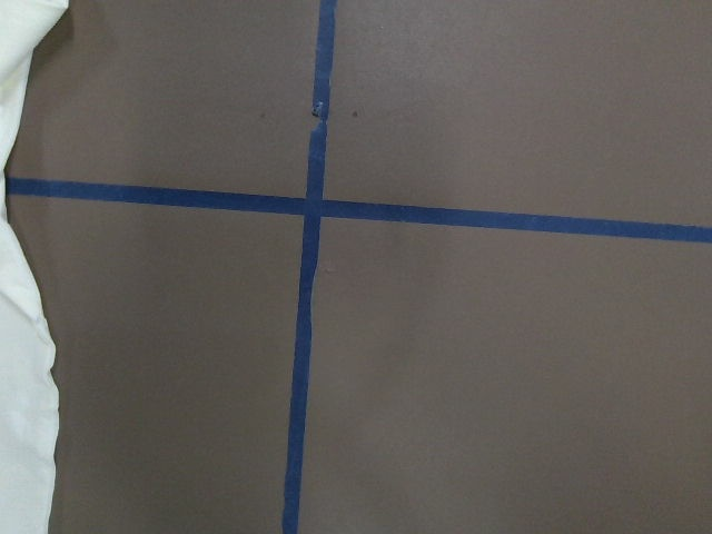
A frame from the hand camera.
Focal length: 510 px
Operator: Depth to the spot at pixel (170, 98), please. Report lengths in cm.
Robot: 30.3
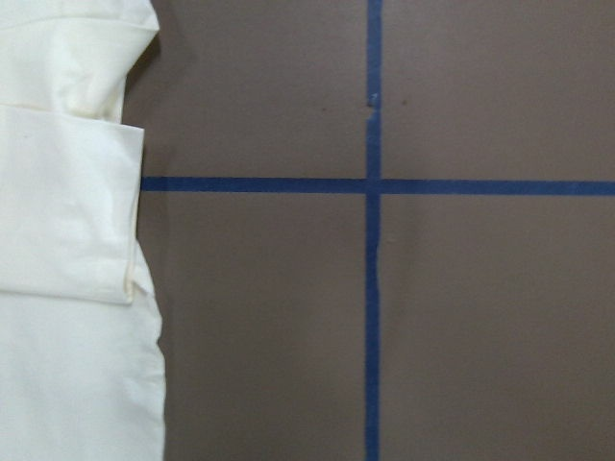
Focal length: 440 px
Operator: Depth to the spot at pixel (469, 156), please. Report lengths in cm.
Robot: 30.1
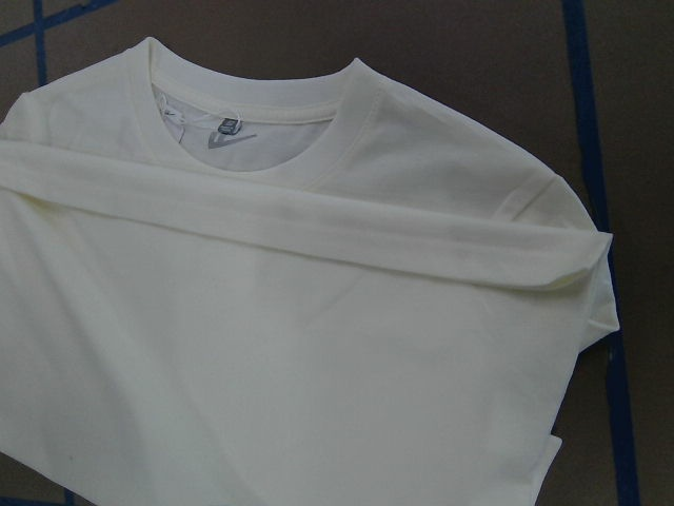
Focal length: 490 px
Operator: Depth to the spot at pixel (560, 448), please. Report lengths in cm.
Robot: 25.8
